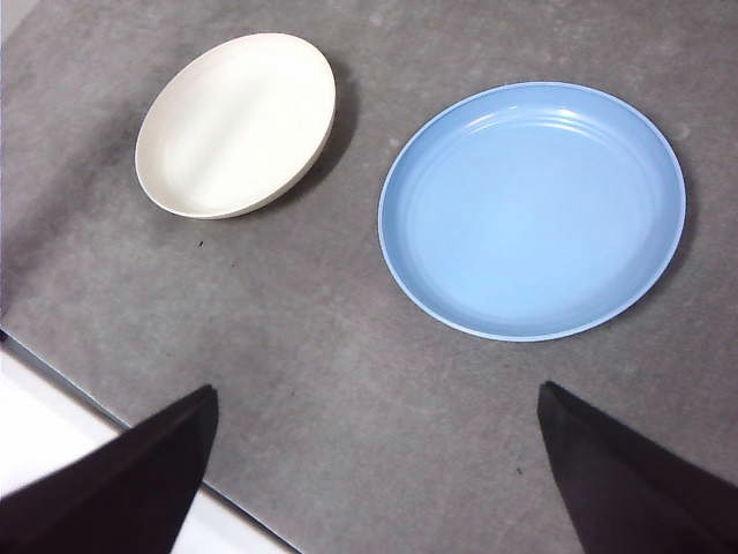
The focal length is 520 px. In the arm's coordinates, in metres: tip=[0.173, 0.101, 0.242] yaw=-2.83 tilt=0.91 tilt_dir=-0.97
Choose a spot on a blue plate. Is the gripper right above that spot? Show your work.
Blue plate: at (534, 202)
Going straight down, the gripper lands at: (502, 492)
Error right in the image ≈ 0.044 m
Error up in the image ≈ 0.190 m
Image right, in the arm's axes = (cos(yaw), sin(yaw)) = (cos(-2.83), sin(-2.83)) = (-0.952, -0.307)
Image up, in the arm's axes = (-sin(yaw), cos(yaw)) = (0.307, -0.952)
Move = error right × image right + error up × image up = 0.044 × (-0.952, -0.307) + 0.190 × (0.307, -0.952) = (0.016, -0.194) m
New position = tip + move = (0.173, 0.101) + (0.016, -0.194) = (0.189, -0.093) m
Distance to move = √(0.016² + (-0.194)²) = 0.195 m
Lined up (within 0.02 m)? 0.195 ≥ 0.02, so no
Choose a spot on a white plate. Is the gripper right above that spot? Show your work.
White plate: at (236, 127)
Going straight down, the gripper lands at: (502, 492)
Error right in the image ≈ -0.211 m
Error up in the image ≈ 0.321 m
Image right, in the arm's axes = (cos(yaw), sin(yaw)) = (cos(-2.83), sin(-2.83)) = (-0.952, -0.307)
Image up, in the arm's axes = (-sin(yaw), cos(yaw)) = (0.307, -0.952)
Move = error right × image right + error up × image up = -0.211 × (-0.952, -0.307) + 0.321 × (0.307, -0.952) = (0.299, -0.241) m
New position = tip + move = (0.173, 0.101) + (0.299, -0.241) = (0.472, -0.140) m
Distance to move = √(0.299² + (-0.241)²) = 0.384 m
Lined up (within 0.02 m)? 0.384 ≥ 0.02, so no
